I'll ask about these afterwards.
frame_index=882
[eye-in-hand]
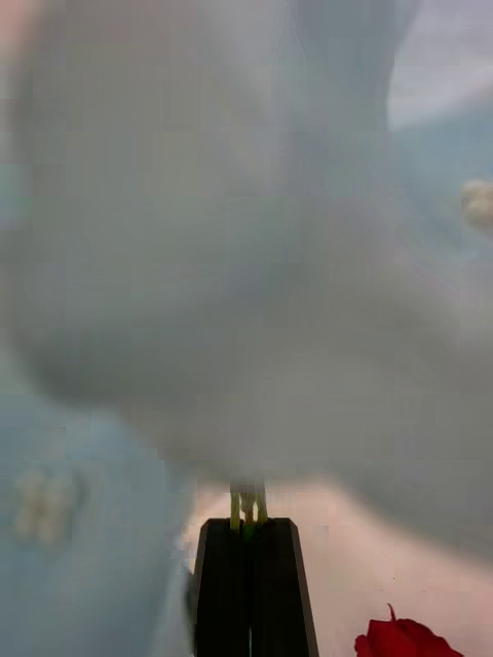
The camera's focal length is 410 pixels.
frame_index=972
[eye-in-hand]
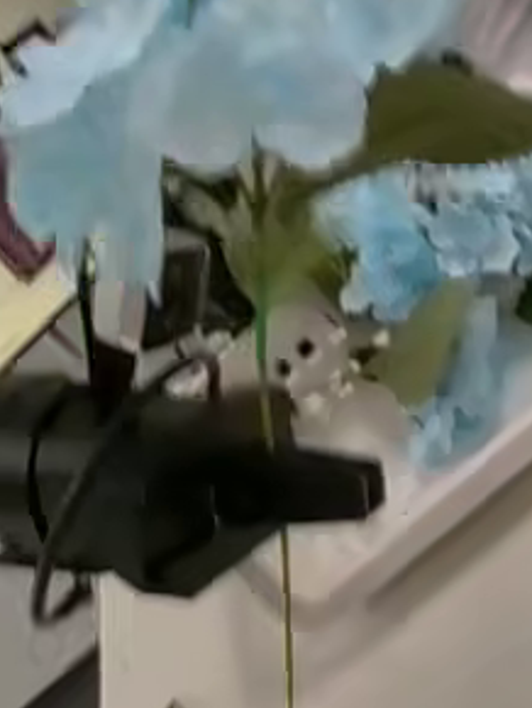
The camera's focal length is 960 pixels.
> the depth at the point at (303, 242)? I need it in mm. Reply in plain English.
Approximately 764 millimeters.
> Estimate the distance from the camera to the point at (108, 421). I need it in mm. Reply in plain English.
The depth is 374 millimeters.
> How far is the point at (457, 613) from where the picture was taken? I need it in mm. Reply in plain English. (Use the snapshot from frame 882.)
I'd say 296 millimeters.
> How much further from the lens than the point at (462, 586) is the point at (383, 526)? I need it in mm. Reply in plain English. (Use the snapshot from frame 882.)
The point at (383, 526) sits 77 millimeters further back.
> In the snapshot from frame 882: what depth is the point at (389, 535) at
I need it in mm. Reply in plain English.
The depth is 372 millimeters.
